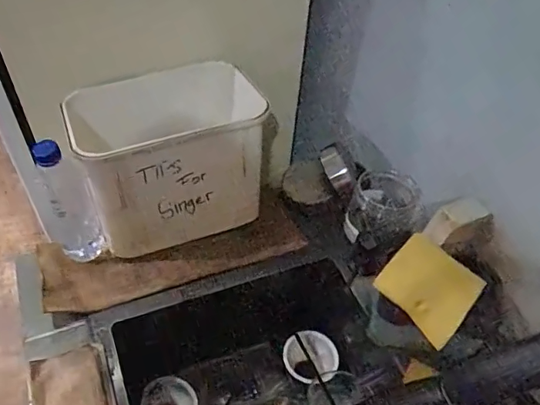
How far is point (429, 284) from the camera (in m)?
0.565
